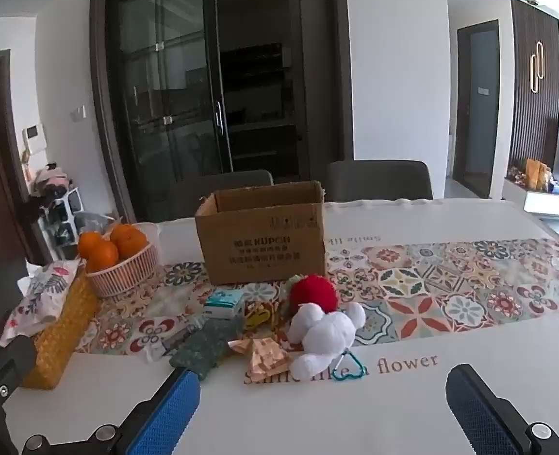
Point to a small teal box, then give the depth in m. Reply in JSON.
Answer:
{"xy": [221, 306], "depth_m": 0.471}

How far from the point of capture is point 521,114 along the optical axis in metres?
2.05

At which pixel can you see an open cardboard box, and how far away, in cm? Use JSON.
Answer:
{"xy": [261, 238], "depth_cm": 54.0}

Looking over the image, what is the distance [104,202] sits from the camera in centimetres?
186.8

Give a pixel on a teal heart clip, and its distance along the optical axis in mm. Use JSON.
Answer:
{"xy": [349, 367], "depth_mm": 369}

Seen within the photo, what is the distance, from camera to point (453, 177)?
3591 millimetres

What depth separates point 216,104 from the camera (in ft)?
5.57

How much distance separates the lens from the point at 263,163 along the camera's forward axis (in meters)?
3.29

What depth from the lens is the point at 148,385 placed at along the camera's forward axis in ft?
1.24

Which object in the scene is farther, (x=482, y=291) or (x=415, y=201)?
(x=415, y=201)

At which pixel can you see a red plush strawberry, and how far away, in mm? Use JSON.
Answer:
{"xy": [315, 293], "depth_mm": 442}

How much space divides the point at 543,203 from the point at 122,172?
3.50 meters

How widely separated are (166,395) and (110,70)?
7.143 ft

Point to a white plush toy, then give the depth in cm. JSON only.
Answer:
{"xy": [323, 332], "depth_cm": 37.2}

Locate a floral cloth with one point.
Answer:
[45,290]

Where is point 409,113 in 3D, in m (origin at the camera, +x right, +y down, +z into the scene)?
(0.719, -0.691, 1.545)

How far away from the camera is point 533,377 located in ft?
0.89

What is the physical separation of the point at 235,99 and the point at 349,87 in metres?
1.42

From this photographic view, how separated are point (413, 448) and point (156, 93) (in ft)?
6.74

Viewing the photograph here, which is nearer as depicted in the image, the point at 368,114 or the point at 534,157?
the point at 368,114

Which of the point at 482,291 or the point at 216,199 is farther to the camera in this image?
the point at 216,199

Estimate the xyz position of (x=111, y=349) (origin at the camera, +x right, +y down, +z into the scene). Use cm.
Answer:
(-32.1, 20.6, 45.9)

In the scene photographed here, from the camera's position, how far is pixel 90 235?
69.3 centimetres
